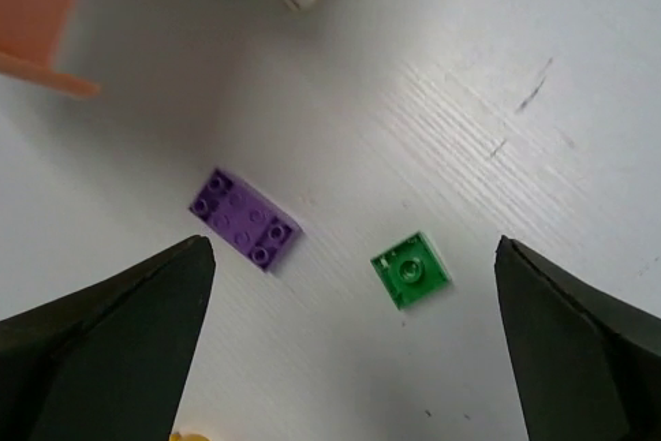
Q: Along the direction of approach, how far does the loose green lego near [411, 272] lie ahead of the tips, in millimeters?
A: 77
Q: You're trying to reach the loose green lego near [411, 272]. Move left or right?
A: right
